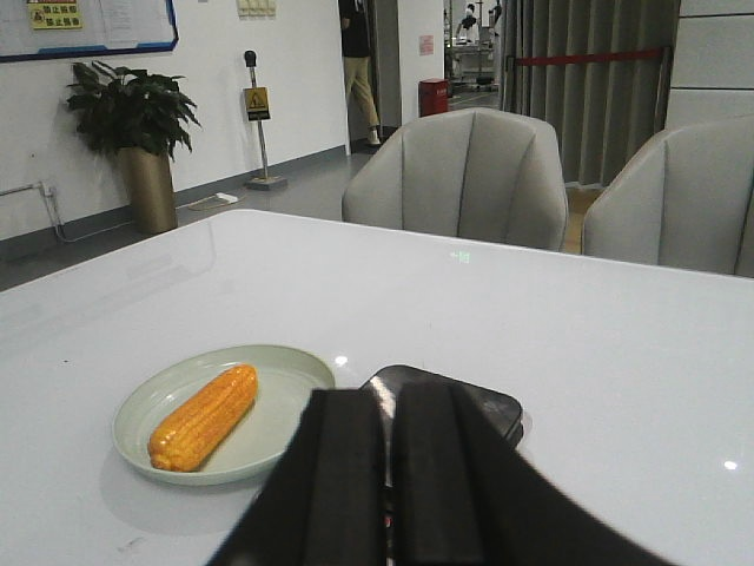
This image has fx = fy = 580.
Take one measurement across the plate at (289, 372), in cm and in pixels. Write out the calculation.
True size: about 19.1 cm
Edge pixels: (116, 445), (334, 385)
Size in the image = sqrt((334 - 116)^2 + (445 - 385)^2) = 226 px
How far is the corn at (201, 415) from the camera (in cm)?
49.1
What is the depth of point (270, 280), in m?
0.868
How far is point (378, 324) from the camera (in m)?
0.710
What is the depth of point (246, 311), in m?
0.767
